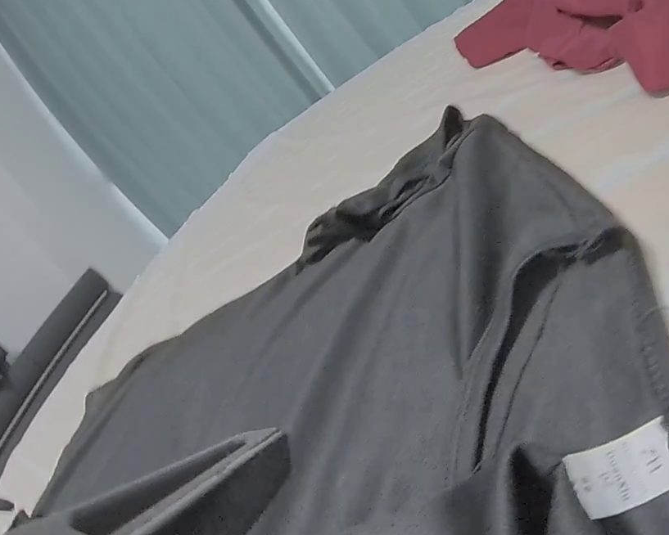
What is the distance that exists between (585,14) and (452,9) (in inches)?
52.78

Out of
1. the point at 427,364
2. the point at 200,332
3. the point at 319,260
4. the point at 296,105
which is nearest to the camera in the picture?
the point at 427,364

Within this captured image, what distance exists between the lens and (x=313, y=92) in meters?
1.753

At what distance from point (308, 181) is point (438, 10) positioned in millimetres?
1174

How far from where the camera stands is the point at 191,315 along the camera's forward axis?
51.8 cm

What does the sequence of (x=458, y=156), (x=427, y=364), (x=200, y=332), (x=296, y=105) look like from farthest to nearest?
(x=296, y=105)
(x=200, y=332)
(x=458, y=156)
(x=427, y=364)

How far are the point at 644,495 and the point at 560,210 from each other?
121 mm

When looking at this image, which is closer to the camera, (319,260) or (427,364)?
(427,364)

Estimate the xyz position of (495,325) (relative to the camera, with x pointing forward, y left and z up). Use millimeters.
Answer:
(150, -59, -23)

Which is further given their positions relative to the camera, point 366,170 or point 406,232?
point 366,170

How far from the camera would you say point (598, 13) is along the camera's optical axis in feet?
0.693

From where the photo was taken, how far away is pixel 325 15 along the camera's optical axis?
4.958 ft

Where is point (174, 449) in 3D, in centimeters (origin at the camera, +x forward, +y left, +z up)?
(27.9, 11.0, -11.9)

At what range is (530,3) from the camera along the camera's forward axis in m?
0.326

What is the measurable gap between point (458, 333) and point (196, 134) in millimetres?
2220

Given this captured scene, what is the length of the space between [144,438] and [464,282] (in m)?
0.294

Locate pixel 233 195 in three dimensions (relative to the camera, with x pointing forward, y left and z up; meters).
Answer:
(1.022, 0.241, 0.164)

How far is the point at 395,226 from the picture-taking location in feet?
0.866

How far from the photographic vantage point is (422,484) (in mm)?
134

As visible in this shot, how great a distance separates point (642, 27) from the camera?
0.159 m

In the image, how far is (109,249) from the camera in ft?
8.345

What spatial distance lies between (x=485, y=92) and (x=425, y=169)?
0.135 metres

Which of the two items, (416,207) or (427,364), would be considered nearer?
(427,364)
